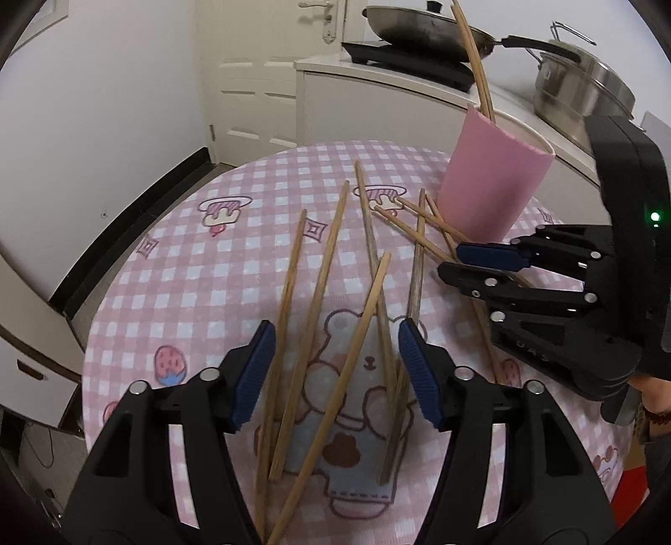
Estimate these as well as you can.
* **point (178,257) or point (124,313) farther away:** point (178,257)
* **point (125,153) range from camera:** 91 cm
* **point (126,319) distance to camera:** 15 cm
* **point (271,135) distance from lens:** 119 cm
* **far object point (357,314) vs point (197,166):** point (197,166)
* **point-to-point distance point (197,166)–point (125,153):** 54 cm
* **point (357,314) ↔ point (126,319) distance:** 18 cm
